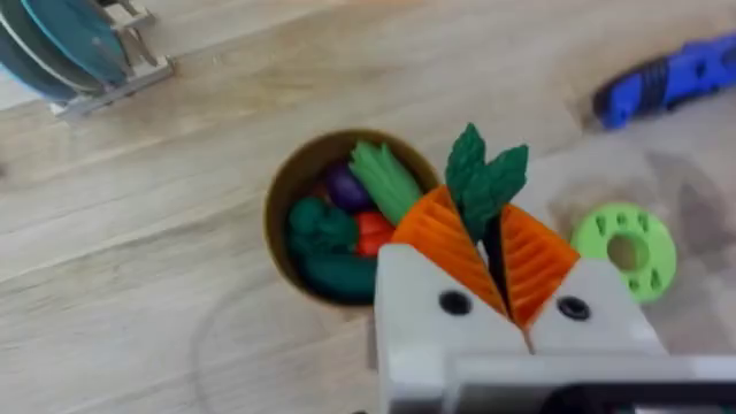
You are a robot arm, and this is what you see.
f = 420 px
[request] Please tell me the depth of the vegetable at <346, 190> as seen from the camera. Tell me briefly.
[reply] About 363 millimeters.
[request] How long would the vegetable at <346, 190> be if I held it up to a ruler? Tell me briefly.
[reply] Probably 45 millimeters.
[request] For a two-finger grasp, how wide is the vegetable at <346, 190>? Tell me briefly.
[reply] Just about 31 millimeters.
